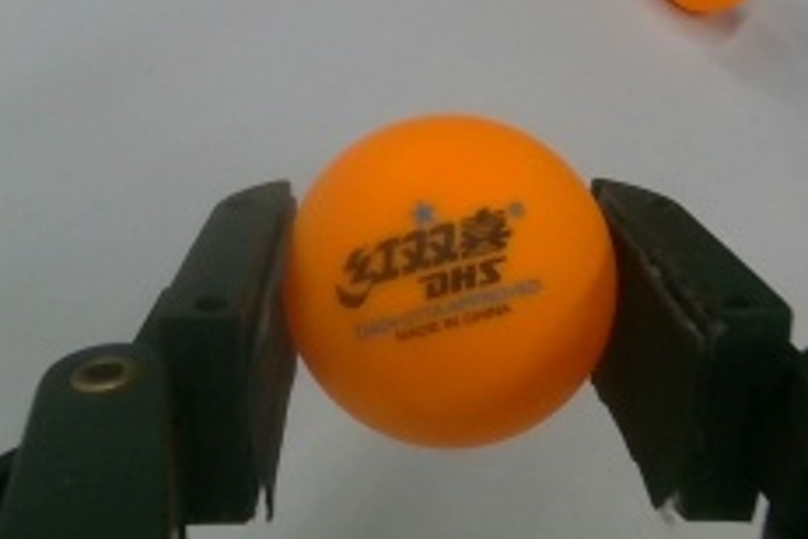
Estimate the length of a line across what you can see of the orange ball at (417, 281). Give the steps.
Real size ≈ 3.5 cm
Edge pixels: (285, 281), (613, 281)
Apparent size = 613 − 285 = 328 px
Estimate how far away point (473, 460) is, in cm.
18.1
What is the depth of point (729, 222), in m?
0.243
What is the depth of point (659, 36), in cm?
28.9
